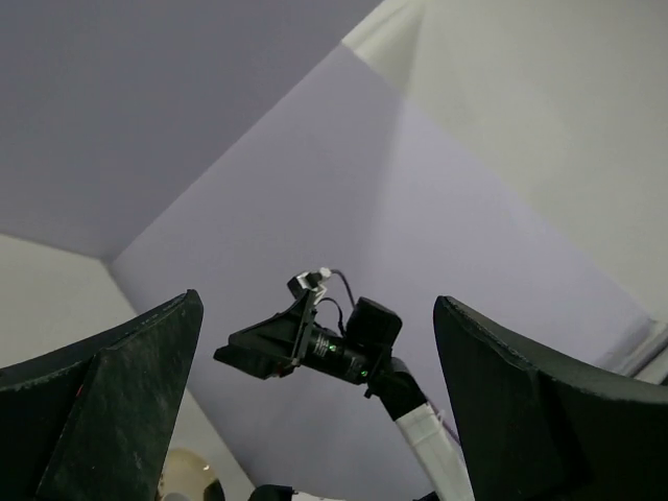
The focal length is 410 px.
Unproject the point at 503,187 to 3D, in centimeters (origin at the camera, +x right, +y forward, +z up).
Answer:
(40.7, 96.8, 15.7)

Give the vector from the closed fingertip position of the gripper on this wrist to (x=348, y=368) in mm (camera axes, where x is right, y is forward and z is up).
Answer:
(27, 416, -142)

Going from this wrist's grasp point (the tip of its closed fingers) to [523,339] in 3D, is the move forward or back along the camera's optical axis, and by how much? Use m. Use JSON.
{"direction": "back", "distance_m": 0.050}

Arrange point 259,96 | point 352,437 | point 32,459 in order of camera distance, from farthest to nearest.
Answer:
point 259,96
point 352,437
point 32,459

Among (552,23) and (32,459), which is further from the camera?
(552,23)

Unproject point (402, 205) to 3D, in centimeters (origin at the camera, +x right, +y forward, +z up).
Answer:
(16.9, 99.1, 11.7)

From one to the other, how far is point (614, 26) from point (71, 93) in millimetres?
1273

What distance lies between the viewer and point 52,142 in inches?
29.88

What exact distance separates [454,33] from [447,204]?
526 mm

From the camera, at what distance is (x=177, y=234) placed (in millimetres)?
1093

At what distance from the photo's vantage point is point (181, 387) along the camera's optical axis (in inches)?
5.18

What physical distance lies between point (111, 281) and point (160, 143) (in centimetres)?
37.7

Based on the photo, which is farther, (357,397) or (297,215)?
(297,215)

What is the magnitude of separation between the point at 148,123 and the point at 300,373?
0.647 m

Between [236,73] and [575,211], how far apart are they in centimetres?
86.2

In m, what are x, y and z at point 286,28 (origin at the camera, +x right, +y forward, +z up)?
(-0.107, 0.942, 0.522)

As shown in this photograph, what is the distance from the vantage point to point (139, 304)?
3.513 feet

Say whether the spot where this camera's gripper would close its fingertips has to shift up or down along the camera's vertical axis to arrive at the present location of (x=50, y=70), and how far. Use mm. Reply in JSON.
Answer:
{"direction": "up", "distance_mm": 321}

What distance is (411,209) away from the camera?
3.232 feet

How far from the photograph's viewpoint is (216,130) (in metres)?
1.026

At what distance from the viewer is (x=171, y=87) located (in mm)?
847

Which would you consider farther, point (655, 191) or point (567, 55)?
point (567, 55)

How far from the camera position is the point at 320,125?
1077 mm

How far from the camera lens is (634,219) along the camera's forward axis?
3.066ft

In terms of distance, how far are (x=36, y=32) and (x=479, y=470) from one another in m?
0.813

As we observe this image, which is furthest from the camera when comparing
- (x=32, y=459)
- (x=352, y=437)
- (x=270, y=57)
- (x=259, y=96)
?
(x=259, y=96)

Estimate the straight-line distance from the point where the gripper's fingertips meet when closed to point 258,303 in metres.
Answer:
0.878
